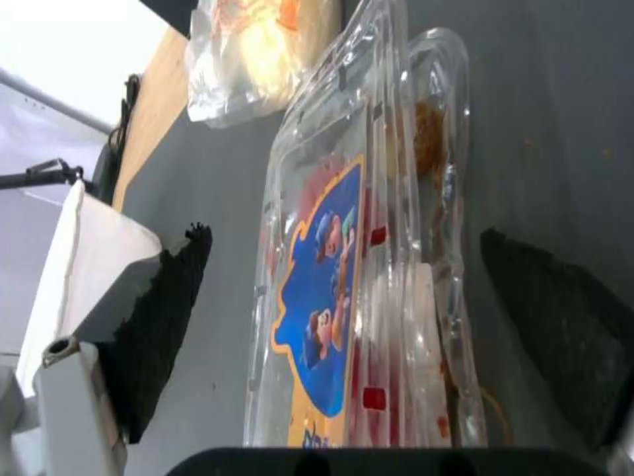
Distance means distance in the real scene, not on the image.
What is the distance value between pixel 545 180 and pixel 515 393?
2.21 inches

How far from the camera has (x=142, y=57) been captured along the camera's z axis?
2.360 ft

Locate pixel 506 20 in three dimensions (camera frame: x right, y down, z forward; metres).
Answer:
(0.079, -0.068, 0.133)

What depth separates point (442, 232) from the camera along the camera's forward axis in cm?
13.3

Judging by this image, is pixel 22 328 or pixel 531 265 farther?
pixel 22 328

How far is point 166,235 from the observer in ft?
1.182

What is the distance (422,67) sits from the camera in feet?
0.507

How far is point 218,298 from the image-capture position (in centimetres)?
25.0

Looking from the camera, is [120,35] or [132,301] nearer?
[132,301]

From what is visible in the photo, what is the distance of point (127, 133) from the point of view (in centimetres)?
72.2

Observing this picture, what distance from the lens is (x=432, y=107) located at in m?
0.144

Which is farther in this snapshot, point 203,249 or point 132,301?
point 203,249

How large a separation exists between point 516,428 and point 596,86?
8.9cm

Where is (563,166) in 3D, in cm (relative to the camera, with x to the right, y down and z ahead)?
(8.4, -1.9, 10.9)

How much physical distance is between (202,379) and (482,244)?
8.24 inches

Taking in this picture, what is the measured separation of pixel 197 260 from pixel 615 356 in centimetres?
11.0

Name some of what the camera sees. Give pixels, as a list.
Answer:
- tray (343, 277)

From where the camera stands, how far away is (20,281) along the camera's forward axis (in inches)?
33.96
